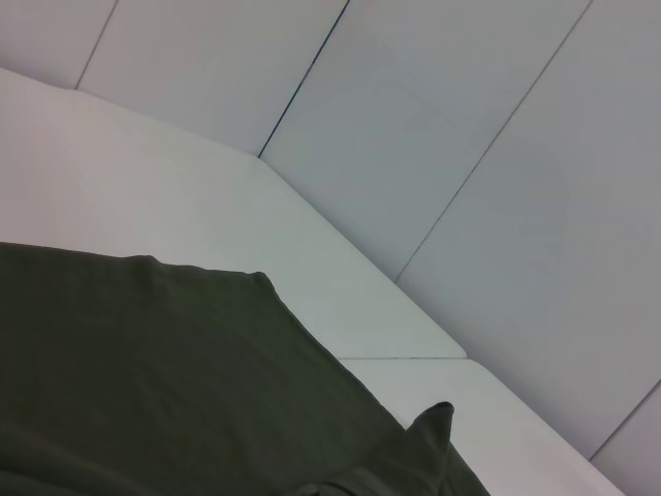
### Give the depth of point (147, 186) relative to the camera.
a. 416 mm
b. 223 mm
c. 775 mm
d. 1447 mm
c.

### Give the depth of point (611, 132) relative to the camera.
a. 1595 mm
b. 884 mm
b.

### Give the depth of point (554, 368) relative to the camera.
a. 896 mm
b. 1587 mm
a.

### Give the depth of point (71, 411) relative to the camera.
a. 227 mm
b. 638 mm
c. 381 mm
c.

